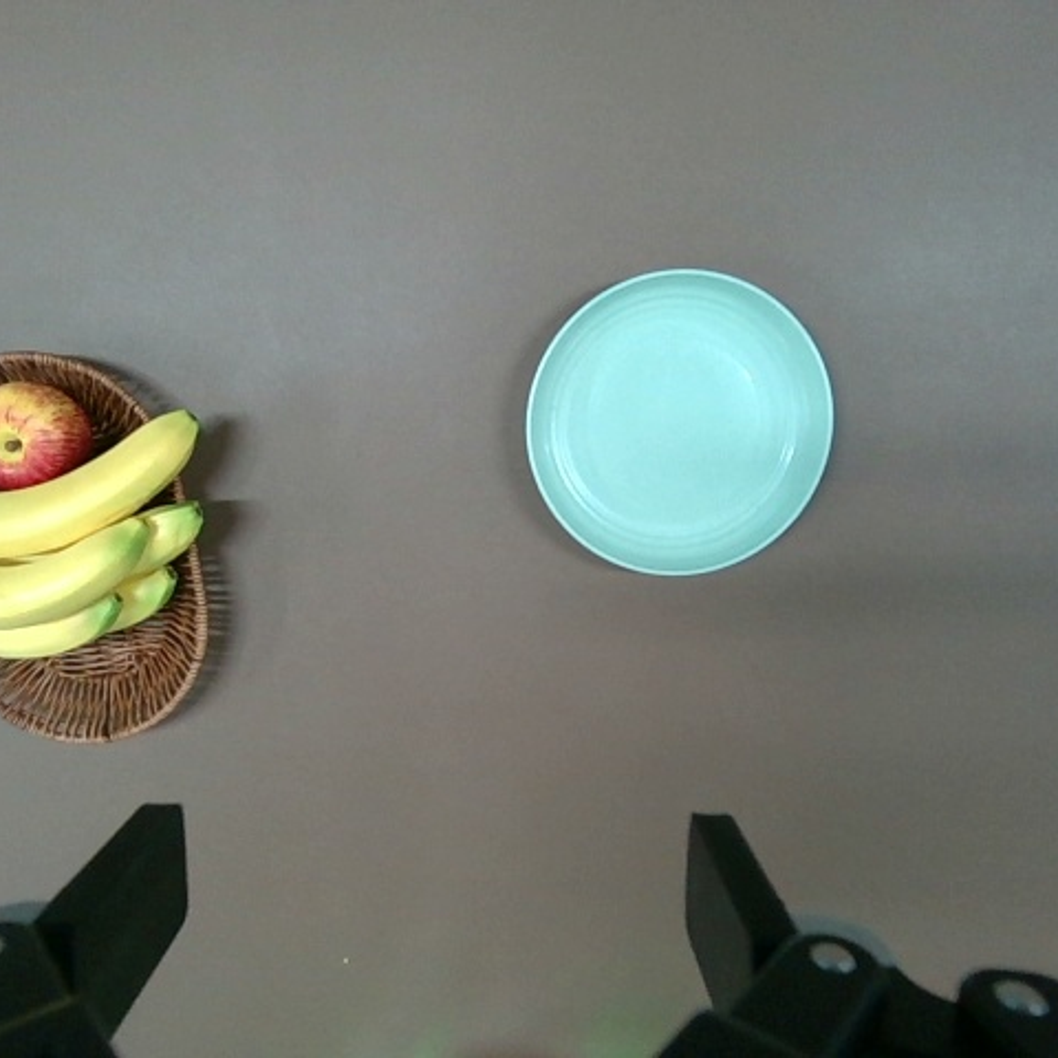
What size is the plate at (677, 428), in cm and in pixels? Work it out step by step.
Real size ≈ 19.8 cm
Edge pixels: (527, 422), (832, 422)
Size in pixels = 832 - 527 = 305 px
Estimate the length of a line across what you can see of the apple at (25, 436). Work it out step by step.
Real size ≈ 6.3 cm
Edge pixels: (8, 385), (41, 481)
Size in pixels = √((41 - 8)² + (481 - 385)²) = 102 px
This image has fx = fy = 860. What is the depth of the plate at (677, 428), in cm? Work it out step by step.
Distance = focal length × real size / size in pixels = 860 × 19.8 / 305 = 55.8 cm
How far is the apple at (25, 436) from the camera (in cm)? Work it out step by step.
Distance = focal length × real size / size in pixels = 860 × 6.3 / 102 = 53.1 cm
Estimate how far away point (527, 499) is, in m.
0.60
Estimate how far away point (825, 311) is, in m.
0.56
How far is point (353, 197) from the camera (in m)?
0.56
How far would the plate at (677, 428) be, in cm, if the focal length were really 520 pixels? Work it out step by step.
Distance = focal length × real size / size in pixels = 520 × 19.8 / 305 = 33.8 cm
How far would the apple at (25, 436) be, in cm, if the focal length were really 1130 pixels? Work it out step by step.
Distance = focal length × real size / size in pixels = 1130 × 6.3 / 102 = 69.8 cm
